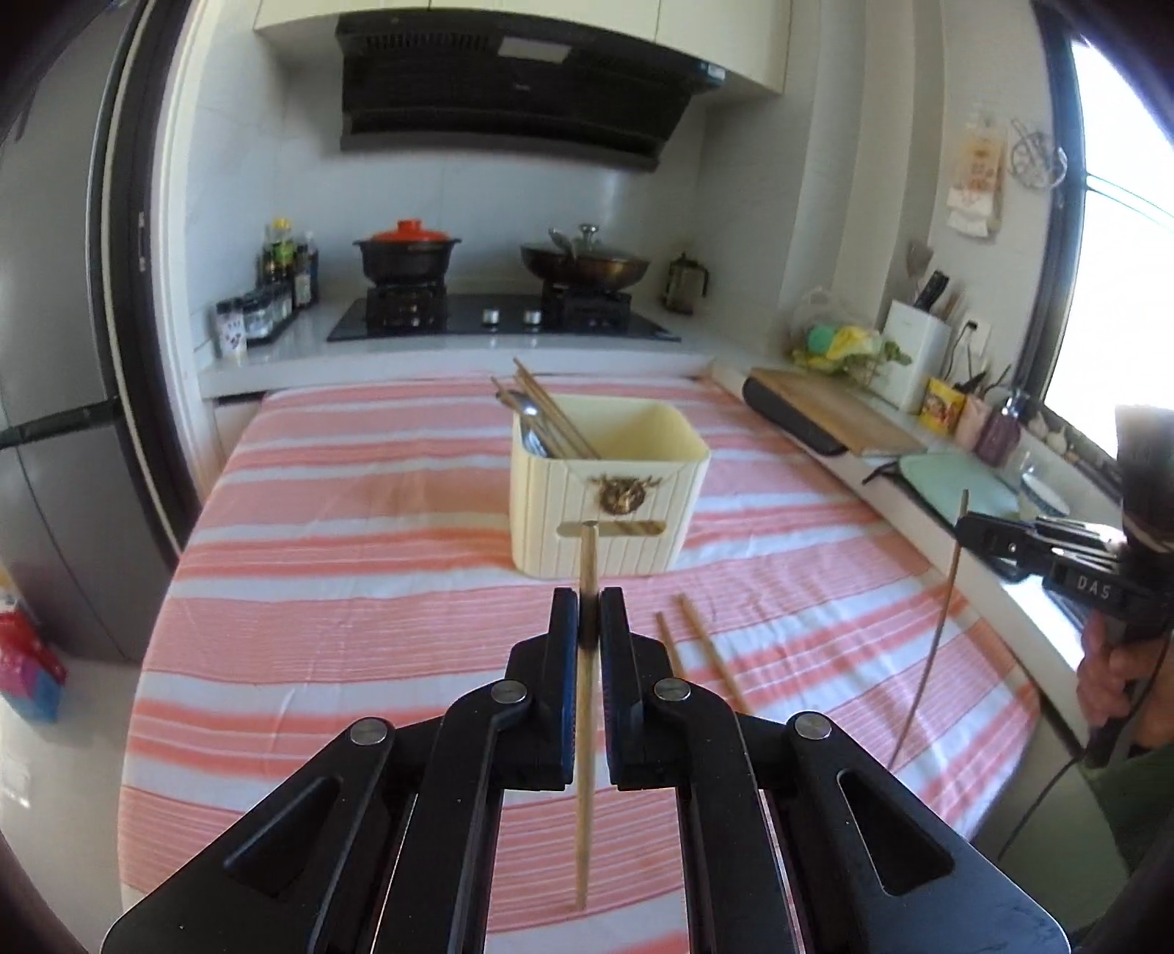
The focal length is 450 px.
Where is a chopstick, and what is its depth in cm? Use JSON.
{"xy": [687, 604], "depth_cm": 38.8}
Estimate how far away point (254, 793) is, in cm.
18.1
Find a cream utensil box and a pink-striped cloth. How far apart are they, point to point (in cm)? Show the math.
Cream utensil box: pixel (642, 492), depth ~ 36.0 cm
Pink-striped cloth: pixel (348, 581), depth ~ 35.4 cm
Offset in the image plane ~ 26.5 cm
Depth offset = 36.0 - 35.4 = 0.6 cm
Straight-line distance = sqrt(offset in the image plane**2 + depth offset**2) = sqrt(26.5**2 + 0.6**2) = 26.5 cm
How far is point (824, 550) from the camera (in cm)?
48.1
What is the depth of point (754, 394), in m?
0.795
